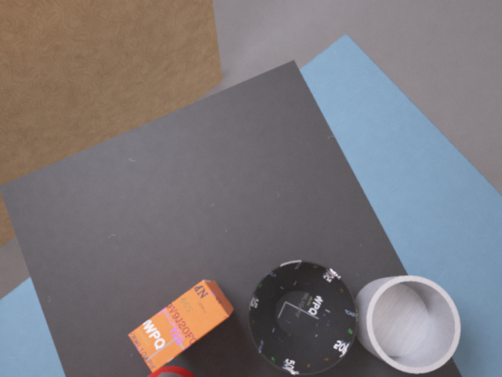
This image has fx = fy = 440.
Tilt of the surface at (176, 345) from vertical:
90°
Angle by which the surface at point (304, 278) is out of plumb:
36°
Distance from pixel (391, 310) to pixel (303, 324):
9.0 centimetres
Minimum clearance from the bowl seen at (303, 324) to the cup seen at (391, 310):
0.4 centimetres
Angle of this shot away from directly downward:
12°
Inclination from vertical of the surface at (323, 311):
42°
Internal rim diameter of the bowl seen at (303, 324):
9.8 centimetres
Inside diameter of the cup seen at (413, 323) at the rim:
7.3 centimetres
